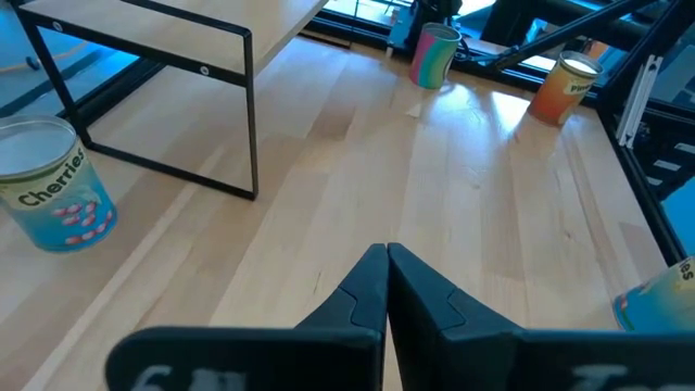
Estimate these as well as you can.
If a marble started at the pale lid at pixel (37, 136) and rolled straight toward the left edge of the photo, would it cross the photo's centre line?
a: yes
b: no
b: no
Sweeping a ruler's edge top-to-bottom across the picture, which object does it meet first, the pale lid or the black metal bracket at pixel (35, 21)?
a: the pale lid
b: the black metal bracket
b: the black metal bracket
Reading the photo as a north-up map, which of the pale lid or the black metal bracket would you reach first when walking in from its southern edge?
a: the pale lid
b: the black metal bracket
a: the pale lid
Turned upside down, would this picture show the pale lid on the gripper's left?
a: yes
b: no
b: no
